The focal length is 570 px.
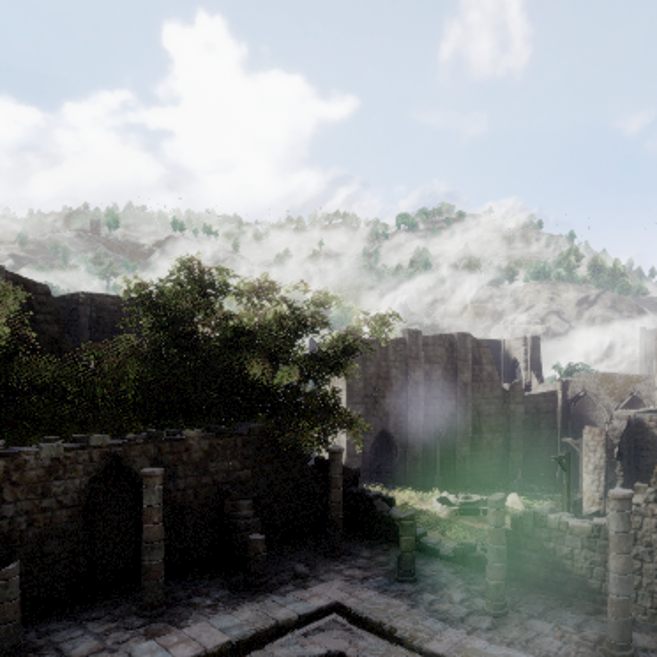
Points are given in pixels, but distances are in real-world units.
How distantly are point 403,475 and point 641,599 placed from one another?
96.4ft

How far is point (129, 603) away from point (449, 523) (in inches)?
781

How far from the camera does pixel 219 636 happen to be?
13775mm

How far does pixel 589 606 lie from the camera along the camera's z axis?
15.6 meters

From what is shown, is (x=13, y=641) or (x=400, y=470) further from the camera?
(x=400, y=470)

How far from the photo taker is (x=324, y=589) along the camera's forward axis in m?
16.8

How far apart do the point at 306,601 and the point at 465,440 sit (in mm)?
31277

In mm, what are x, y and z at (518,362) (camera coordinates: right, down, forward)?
(19395, 3685, 55334)

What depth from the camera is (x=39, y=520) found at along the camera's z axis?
1664 centimetres

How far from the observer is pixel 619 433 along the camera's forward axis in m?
33.9

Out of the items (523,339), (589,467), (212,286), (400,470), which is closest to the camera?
(212,286)

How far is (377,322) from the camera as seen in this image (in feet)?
77.0

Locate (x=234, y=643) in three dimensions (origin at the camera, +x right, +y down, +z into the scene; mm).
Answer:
(-2208, 7661, 13678)

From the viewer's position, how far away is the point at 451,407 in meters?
45.1

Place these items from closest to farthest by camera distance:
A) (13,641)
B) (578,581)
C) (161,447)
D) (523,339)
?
(13,641) < (578,581) < (161,447) < (523,339)

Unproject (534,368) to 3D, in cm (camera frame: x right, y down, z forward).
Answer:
(1979, 398, 5198)

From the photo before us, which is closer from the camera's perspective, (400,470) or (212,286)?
(212,286)

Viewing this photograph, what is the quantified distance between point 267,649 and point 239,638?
41.9 inches

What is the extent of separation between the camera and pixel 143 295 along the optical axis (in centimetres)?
2284

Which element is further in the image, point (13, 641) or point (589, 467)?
point (589, 467)

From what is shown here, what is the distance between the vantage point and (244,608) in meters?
15.3

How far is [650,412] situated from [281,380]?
30656 millimetres

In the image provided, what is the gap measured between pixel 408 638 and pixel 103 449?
34.6 feet
